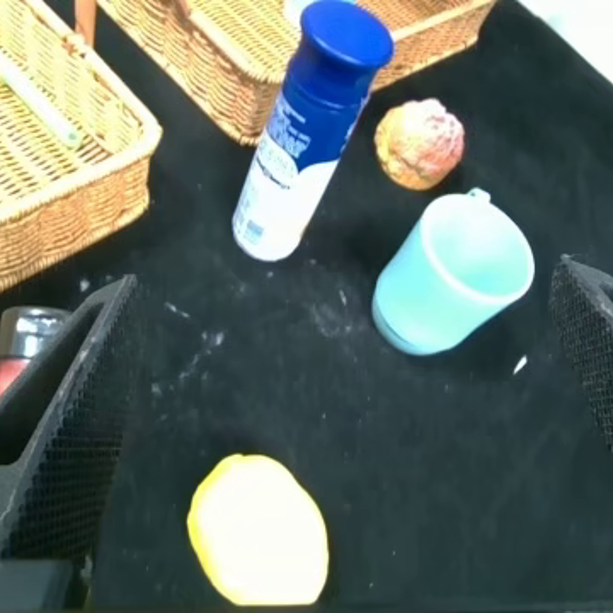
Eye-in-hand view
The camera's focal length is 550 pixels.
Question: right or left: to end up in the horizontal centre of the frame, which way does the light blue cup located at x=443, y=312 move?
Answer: Left.

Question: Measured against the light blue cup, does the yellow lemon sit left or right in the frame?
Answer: Left.

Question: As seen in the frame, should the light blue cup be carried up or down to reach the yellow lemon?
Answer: Down.

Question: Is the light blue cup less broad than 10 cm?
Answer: Yes.

